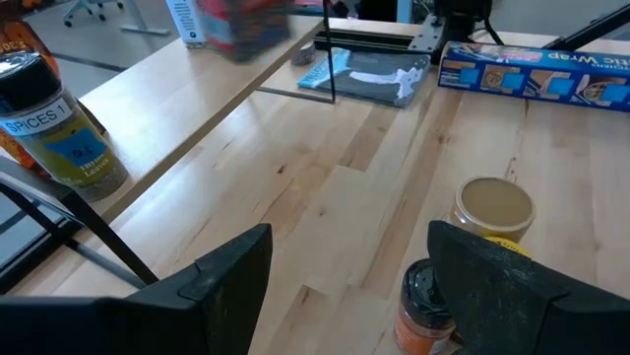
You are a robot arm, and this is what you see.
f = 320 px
Query: Is the gold-lidded jar at (493, 211) closer to the left or right edge of the photo?
Result: right
Query: If the dark-lidded jar at (44, 121) got shoved toward the gold-lidded jar at (493, 211), would it move to the right from the camera's view?
Result: yes
Query: In the camera view, is neither 'the gripper is right of the black lid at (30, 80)' nor 'the black lid is left of the gripper' false?
Result: yes
Query: Viewing this photo on a small screen that starts at the top and scrolls down, which of the gold-lidded jar at (493, 211) or the dark-lidded jar at (44, 121) comes into view first?
Result: the dark-lidded jar
Query: Going to the dark-lidded jar at (44, 121) and then back again, does the gripper move rightward first, in the camera's view?
Result: no
